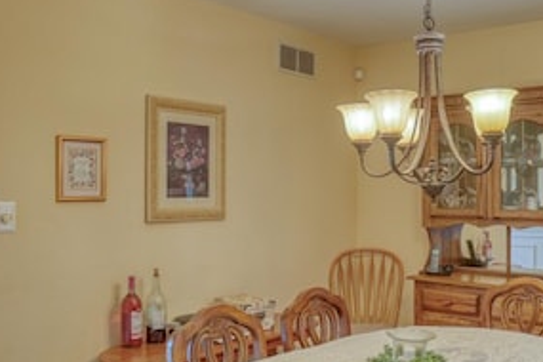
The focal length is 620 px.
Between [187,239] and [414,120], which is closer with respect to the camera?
[414,120]

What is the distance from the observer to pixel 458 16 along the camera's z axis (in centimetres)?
369

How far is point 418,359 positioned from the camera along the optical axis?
2.04 metres

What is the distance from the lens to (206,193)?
356cm

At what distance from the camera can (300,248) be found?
13.6 ft

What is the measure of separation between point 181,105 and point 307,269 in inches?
57.7

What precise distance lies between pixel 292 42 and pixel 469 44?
119 cm

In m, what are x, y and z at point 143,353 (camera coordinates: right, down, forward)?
(-0.58, 0.81, 2.96)

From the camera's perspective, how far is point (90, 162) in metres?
3.04

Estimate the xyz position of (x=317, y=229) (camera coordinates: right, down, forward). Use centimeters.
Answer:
(33, 34, 428)

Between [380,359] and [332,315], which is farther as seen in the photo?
[332,315]

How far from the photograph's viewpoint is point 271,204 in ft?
13.0

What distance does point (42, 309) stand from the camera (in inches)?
113

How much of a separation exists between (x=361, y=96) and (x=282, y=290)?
1598 mm

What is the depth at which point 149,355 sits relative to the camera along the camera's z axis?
9.59 feet

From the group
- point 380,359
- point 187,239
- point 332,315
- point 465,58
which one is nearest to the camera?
point 380,359

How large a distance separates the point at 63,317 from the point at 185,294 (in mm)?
689

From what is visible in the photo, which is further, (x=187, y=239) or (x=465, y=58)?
(x=465, y=58)

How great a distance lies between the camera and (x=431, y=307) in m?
3.71

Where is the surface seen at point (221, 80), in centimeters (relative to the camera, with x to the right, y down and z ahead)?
(-27, -57, 365)

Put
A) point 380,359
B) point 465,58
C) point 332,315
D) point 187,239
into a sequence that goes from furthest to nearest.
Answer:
point 465,58, point 187,239, point 332,315, point 380,359

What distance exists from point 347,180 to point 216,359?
2.40 meters

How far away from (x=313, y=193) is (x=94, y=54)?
1777 mm
